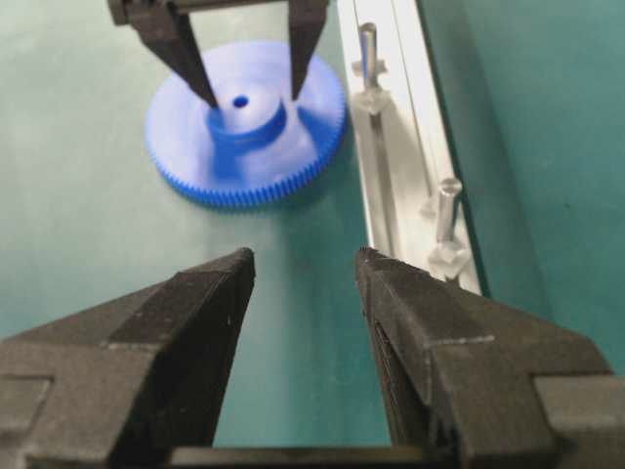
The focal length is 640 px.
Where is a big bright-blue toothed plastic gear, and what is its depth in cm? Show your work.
Position in the image: (244, 153)
Edges: (151, 153), (343, 93)
Size in pixels = √((343 − 151)² + (153 − 93)²) = 201 px
Physical size ≈ 14.1 cm
Depth = focal length × physical size / size in pixels = 640 × 14.1 / 201 = 44.9 cm
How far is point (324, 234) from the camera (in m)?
0.414
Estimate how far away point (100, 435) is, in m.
0.078
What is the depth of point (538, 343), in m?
0.087
